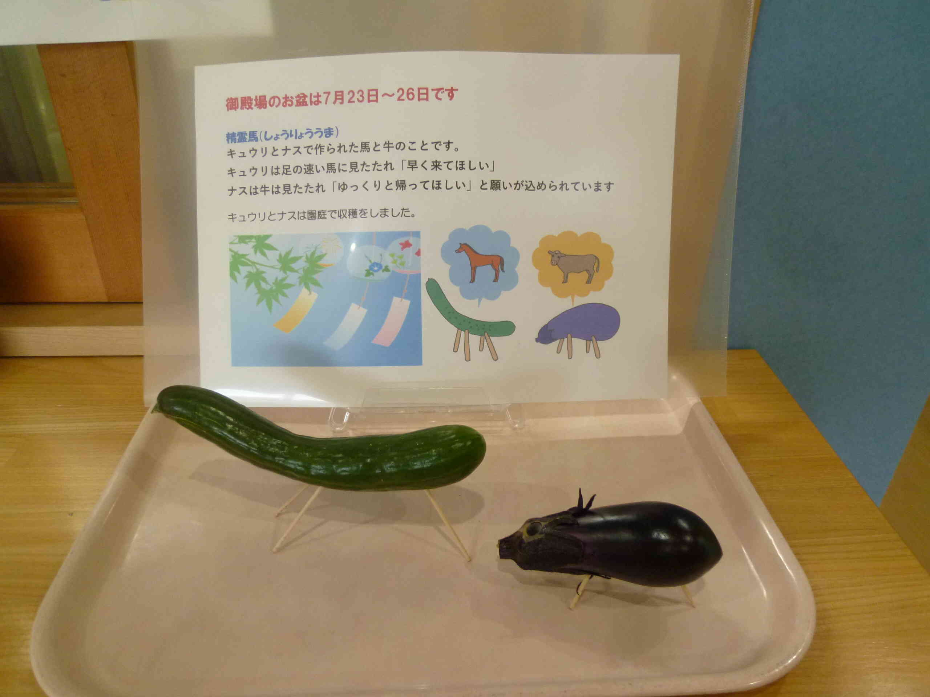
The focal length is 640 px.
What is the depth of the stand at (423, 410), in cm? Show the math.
Edge pixels: (330, 411), (510, 408)
Physical size ≈ 12.0 cm
Apparent size = √((510 − 330)² + (411 − 408)²) = 180 px
Distance = focal length × physical size ÷ apparent size = 640 × 12.0 ÷ 180 = 42.7 cm
